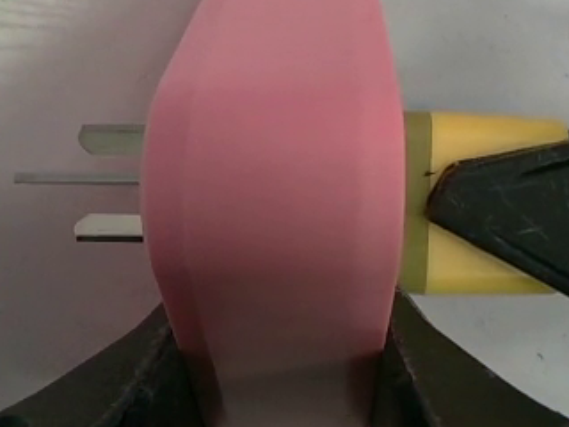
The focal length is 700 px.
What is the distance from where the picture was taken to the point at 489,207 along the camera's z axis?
0.471 feet

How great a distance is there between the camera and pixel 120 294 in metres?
0.176

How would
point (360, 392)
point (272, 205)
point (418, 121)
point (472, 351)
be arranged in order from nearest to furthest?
1. point (272, 205)
2. point (360, 392)
3. point (418, 121)
4. point (472, 351)

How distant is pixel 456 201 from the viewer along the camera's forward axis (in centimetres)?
14.4

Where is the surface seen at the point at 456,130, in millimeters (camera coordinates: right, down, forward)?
(38, -18, 149)

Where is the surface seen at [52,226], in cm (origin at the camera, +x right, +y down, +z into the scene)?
(-5.4, 0.3, 16.5)

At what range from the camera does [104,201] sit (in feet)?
0.565

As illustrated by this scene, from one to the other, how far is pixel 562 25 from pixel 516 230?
181 mm

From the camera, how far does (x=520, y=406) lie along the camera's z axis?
7.9 centimetres

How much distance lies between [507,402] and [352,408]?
35 mm

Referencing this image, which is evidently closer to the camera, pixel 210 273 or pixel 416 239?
pixel 210 273

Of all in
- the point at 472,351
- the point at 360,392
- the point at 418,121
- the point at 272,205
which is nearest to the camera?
the point at 272,205

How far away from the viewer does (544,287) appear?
15.2 centimetres

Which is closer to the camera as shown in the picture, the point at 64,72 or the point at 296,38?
the point at 296,38

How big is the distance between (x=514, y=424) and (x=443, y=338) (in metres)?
0.032

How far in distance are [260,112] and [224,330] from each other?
30 mm

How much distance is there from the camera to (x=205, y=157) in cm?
7.7

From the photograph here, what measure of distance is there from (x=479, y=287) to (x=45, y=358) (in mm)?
101

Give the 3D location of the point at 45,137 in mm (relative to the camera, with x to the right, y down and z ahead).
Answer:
(-55, -18, 163)

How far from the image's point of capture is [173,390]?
9.8 cm

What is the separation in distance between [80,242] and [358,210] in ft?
0.353

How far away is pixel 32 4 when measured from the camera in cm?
15.9

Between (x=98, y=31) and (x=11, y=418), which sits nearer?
(x=11, y=418)
